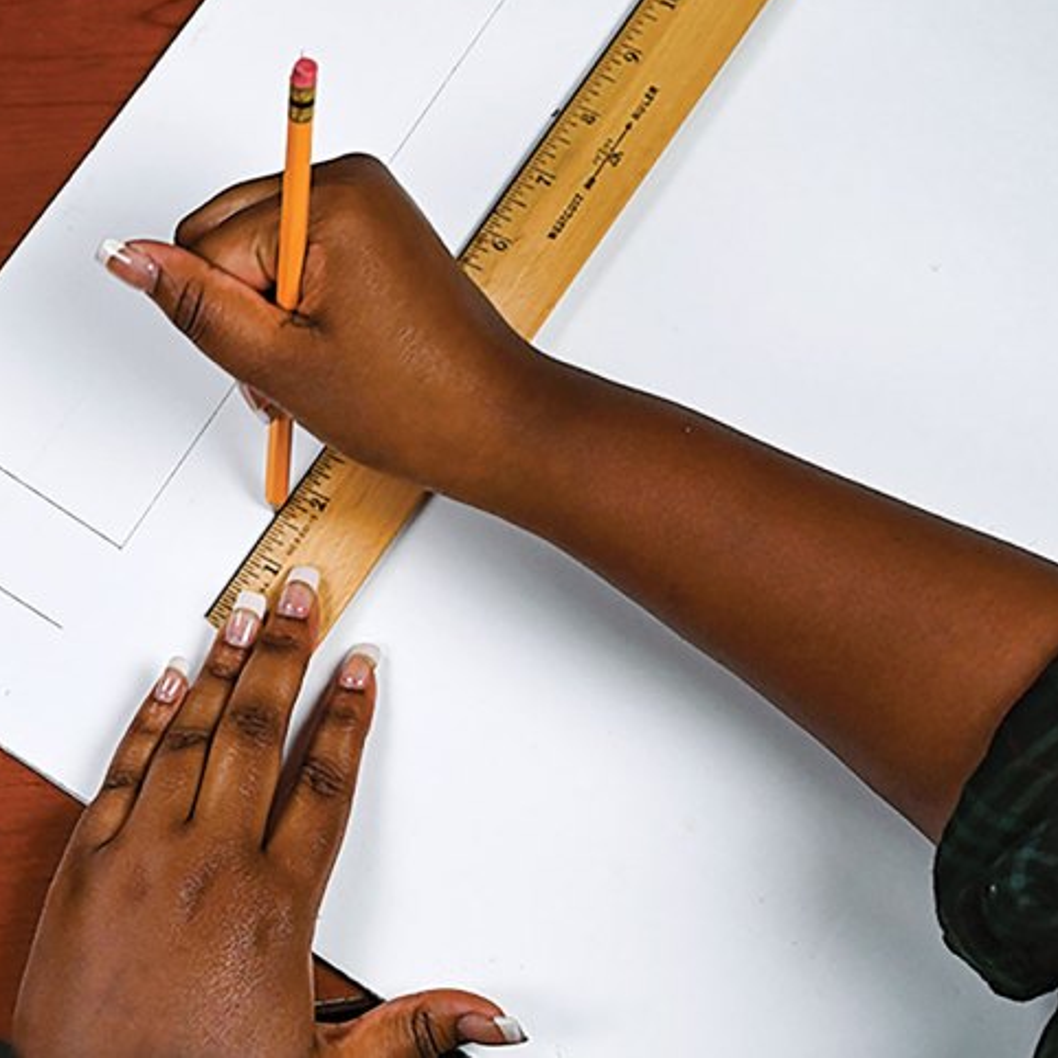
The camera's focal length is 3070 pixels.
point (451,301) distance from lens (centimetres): 103.9
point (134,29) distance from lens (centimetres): 113.3
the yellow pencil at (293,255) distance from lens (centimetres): 98.2
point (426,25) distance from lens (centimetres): 113.4
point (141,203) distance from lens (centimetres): 112.2
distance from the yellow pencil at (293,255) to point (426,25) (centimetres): 18.6
